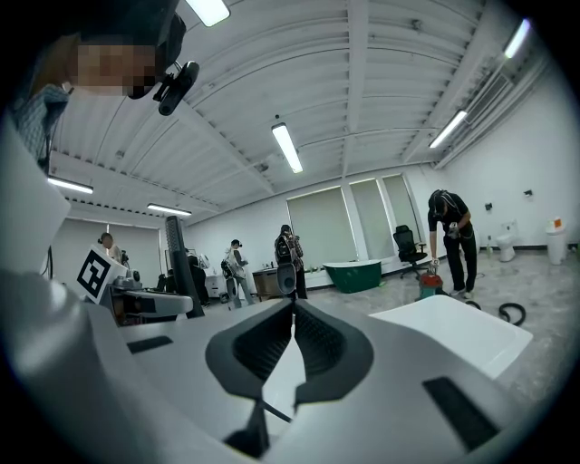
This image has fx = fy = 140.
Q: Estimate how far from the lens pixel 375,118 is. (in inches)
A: about 67.6 in
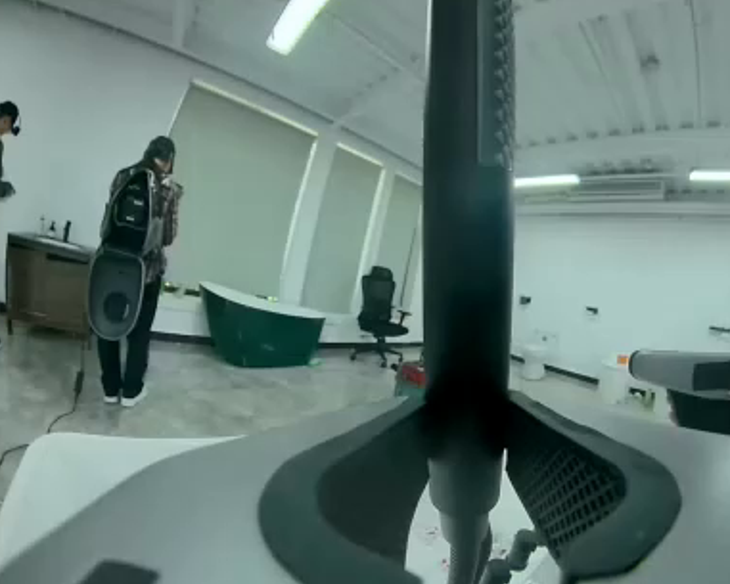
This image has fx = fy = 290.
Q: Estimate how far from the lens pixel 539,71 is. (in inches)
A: about 64.7 in
